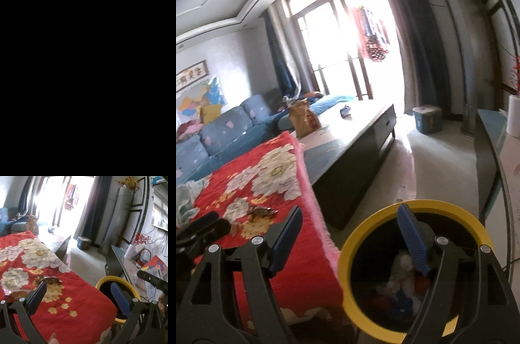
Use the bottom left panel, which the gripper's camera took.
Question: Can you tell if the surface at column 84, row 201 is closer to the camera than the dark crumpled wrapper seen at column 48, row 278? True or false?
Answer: False

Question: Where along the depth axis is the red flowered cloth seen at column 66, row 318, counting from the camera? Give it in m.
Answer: The red flowered cloth seen at column 66, row 318 sits about 0.14 m away.

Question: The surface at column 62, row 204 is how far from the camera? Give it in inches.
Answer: 76 in from the camera.

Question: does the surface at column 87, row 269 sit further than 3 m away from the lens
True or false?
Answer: False

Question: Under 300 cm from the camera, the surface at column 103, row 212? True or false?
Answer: True

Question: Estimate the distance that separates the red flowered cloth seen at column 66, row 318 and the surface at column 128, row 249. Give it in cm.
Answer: About 107 cm, straight-line.

